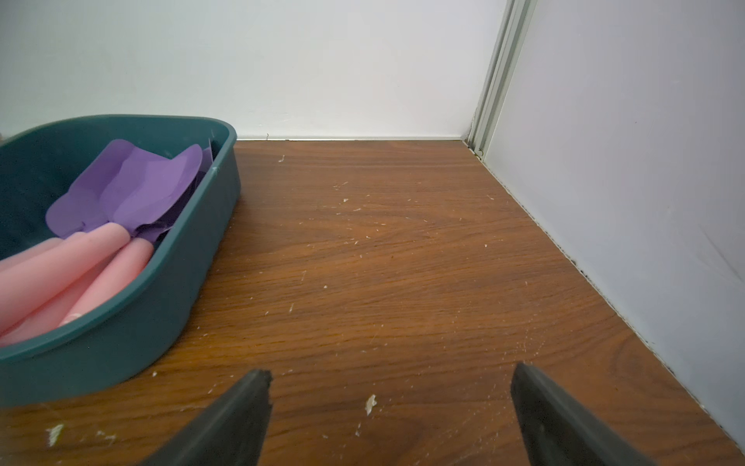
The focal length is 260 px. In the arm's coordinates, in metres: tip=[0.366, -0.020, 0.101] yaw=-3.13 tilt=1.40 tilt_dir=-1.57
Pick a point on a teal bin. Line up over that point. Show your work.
Teal bin: at (89, 355)
Where the gripper would land: (376, 462)
Gap right in the picture ≈ -0.151 m
Gap up in the picture ≈ 0.026 m
Picture right, in the arm's axes = (cos(yaw), sin(yaw)) = (cos(-3.13), sin(-3.13)) = (-1.000, -0.012)
Picture up, in the arm's axes = (-sin(yaw), cos(yaw)) = (0.012, -1.000)
Move = gap right × picture right + gap up × picture up = -0.151 × (-1.000, -0.012) + 0.026 × (0.012, -1.000) = (0.151, -0.024) m
New position = tip + move = (0.366, -0.020) + (0.151, -0.024) = (0.517, -0.044) m
Length of the move = √(0.151² + (-0.024)²) = 0.153 m
Already lined up (within 0.02 m)? 0.153 ≥ 0.02, so no
